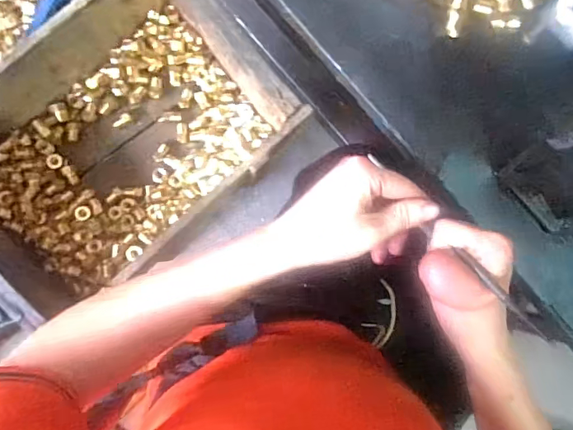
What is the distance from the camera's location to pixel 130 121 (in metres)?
0.625

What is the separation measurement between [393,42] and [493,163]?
0.504ft

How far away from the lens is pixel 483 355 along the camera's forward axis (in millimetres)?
333

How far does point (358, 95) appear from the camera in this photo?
1.527 feet

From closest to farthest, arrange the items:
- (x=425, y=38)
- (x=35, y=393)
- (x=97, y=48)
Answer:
(x=35, y=393) → (x=425, y=38) → (x=97, y=48)

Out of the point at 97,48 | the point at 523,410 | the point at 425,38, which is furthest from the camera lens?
the point at 97,48

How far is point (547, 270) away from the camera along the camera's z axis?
1.546ft

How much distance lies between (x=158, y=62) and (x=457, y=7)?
14.23 inches

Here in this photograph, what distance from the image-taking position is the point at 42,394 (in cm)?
29.2

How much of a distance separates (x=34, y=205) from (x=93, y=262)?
9.8cm

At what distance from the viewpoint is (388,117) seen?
0.464 m

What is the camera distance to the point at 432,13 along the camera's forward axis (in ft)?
1.494

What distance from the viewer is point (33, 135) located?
59.2cm

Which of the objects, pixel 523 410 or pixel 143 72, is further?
pixel 143 72

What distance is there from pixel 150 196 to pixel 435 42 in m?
0.374

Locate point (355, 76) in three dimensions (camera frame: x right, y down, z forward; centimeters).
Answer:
(6.9, -13.4, 46.6)

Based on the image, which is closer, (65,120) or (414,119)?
(414,119)

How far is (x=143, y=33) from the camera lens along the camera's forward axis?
0.596m

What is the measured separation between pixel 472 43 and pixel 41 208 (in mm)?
511

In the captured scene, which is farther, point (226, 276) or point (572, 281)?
point (572, 281)

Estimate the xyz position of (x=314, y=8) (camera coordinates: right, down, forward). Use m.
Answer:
(0.028, -0.196, 0.462)

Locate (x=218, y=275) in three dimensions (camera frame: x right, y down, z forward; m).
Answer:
(-0.048, 0.044, 0.345)

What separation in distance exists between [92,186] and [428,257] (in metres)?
0.445
